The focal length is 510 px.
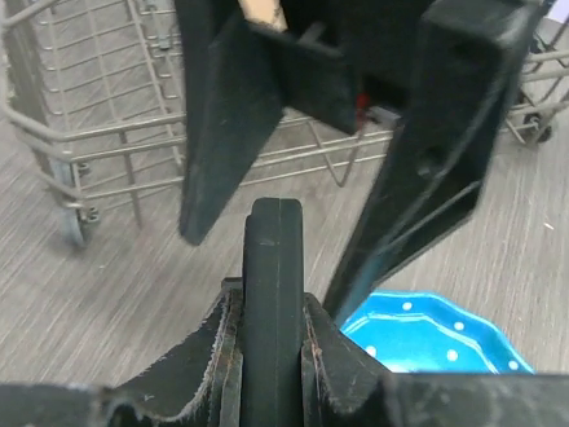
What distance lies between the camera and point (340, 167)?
49.4cm

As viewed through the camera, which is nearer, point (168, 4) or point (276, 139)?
point (276, 139)

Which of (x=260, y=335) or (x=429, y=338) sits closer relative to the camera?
(x=260, y=335)

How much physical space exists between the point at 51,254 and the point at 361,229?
321 millimetres

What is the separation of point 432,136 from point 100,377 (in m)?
0.305

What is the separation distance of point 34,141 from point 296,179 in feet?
0.791

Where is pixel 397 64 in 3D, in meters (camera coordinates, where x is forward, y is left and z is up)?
(0.163, -0.036, 0.047)

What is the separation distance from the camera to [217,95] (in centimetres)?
18.9

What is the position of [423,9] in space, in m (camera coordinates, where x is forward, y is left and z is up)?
(0.139, -0.037, 0.055)

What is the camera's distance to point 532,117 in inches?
20.73

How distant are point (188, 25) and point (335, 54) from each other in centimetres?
5.2

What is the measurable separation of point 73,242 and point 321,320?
1.127ft

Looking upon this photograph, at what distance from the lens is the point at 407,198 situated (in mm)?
157

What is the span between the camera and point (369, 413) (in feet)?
0.131

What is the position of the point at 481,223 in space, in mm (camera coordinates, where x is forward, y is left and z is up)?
(474, -184, -9)

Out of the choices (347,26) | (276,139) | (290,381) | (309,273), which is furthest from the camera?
(276,139)

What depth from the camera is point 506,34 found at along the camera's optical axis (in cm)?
11.7

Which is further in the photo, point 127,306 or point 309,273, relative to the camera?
point 309,273

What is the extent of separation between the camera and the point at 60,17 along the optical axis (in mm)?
570

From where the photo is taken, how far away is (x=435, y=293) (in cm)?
42.4

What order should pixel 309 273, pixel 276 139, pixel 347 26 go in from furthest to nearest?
pixel 276 139
pixel 309 273
pixel 347 26

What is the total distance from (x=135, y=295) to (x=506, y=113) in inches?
12.56

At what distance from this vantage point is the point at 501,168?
1.695 feet
